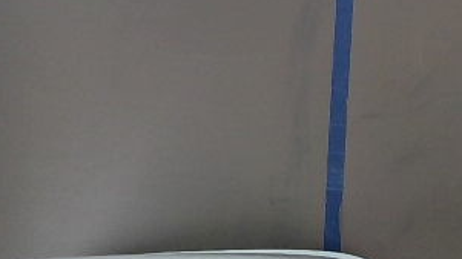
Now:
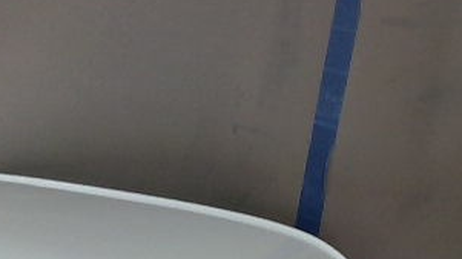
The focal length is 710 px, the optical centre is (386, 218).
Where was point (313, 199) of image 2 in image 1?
[333, 241]
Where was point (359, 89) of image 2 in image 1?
[354, 162]
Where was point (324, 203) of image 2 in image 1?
[341, 242]
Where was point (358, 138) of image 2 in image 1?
[357, 195]
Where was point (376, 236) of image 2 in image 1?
[379, 258]
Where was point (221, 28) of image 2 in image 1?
[254, 136]
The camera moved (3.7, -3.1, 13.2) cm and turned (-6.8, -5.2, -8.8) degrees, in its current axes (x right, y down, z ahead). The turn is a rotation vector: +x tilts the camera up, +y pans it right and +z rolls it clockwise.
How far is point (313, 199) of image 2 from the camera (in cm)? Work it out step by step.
In image 1: (333, 241)
Lens distortion: small
Without the rotation = (333, 241) rotated by (6.8, 5.2, 8.8) degrees = (401, 153)
Parallax in x = 401 - 313 = 88 px
Pixels from centre = 401 - 386 = 15 px
Depth = (focal length * move right - pixels from centre * move ahead) / parallax = (710 * 3.7 - 15 * 13.2) / 88 = (2627 - 198) / 88 = 2429 / 88 = 27.6 cm
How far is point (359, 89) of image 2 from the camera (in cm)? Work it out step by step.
In image 1: (354, 162)
Lens distortion: small
Without the rotation = (354, 162) rotated by (6.8, 5.2, 8.8) degrees = (434, 77)
Parallax in x = 434 - 359 = 75 px
Pixels from centre = 434 - 386 = 48 px
Depth = (focal length * move right - pixels from centre * move ahead) / parallax = (710 * 3.7 - 48 * 13.2) / 75 = (2627 - 633.6) / 75 = 1993.4 / 75 = 26.6 cm
